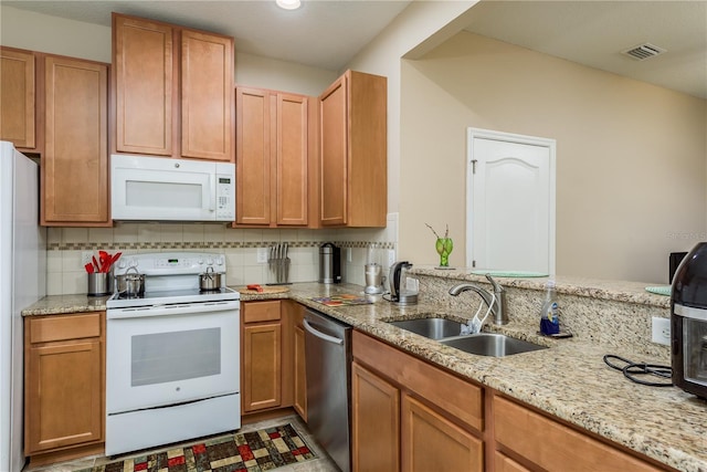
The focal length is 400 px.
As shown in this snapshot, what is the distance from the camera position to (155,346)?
235 cm

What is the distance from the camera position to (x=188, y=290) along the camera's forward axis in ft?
9.36

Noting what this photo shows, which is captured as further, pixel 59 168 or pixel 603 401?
pixel 59 168

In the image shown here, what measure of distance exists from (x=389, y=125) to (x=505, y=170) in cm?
100

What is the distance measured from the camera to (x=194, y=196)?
2738 mm

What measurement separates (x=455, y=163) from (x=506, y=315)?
139cm

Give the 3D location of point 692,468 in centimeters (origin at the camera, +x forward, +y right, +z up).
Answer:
(69, 58, -40)

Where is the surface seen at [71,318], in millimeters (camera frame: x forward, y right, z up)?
(2227, -1561, -458)

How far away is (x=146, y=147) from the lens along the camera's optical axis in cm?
261

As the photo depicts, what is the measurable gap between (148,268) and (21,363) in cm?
86

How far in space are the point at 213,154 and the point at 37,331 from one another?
145cm

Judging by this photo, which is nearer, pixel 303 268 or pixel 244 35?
pixel 244 35

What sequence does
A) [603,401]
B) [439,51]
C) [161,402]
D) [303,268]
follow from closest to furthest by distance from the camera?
1. [603,401]
2. [161,402]
3. [439,51]
4. [303,268]

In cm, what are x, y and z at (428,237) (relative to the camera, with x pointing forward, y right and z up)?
(279, 52, -1)

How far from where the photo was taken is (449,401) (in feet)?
4.27

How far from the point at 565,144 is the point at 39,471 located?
4204 millimetres

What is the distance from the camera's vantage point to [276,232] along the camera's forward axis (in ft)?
11.2

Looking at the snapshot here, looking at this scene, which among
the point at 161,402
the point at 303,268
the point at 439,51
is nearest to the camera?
the point at 161,402

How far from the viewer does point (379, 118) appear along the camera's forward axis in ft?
9.19

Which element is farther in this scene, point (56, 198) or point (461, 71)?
point (461, 71)

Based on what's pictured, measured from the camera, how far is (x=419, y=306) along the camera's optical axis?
2.26 metres

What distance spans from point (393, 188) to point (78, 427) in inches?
92.1

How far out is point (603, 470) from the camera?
0.85 m
